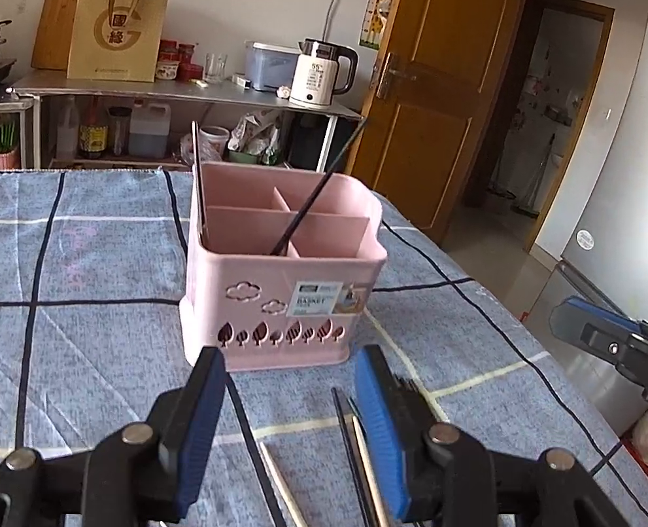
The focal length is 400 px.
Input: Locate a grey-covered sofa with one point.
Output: Not in frame.
Input: Let me know the depth of the spot at <169, 69>.
Output: Around 4.2 ft.
Input: The pink basket @ <286, 300> is how far from the camera?
Output: Around 1.0 ft.
